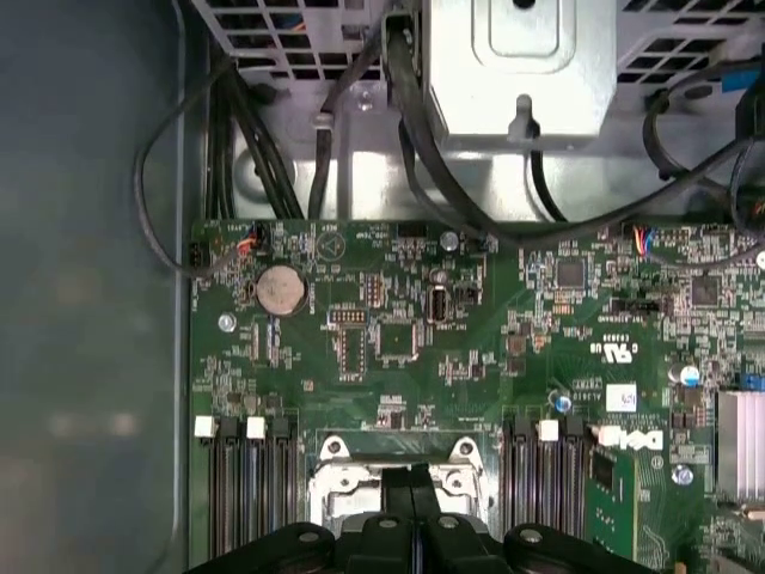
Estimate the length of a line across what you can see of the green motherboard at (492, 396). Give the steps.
Physical size ≈ 22.5 cm
Endpoints: (190, 394), (716, 399)
Apparent size = √((716 − 190)² + (399 − 394)²) = 526 px
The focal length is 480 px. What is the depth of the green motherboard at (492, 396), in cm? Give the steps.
Distance = focal length × physical size ÷ apparent size = 480 × 22.5 ÷ 526 = 20.5 cm
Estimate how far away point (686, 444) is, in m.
0.20
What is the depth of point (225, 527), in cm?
20.0
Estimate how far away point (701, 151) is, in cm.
21.6
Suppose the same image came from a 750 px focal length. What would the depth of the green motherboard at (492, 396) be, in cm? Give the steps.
Distance = focal length × physical size ÷ apparent size = 750 × 22.5 ÷ 526 = 32.1 cm
